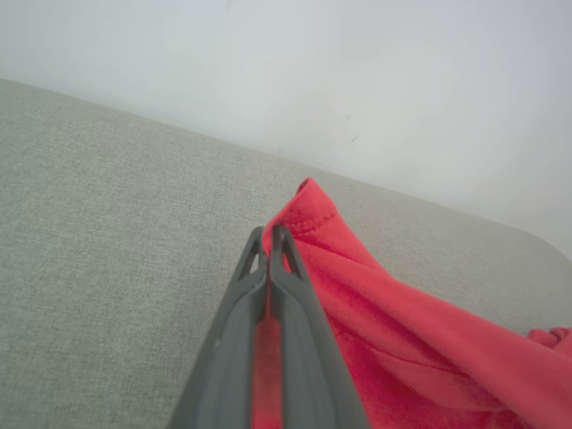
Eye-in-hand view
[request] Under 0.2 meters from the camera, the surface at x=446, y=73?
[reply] No
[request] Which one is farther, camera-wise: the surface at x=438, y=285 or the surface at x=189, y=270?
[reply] Looks like the surface at x=438, y=285.
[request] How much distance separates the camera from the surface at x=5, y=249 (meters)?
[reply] That's 0.160 meters.
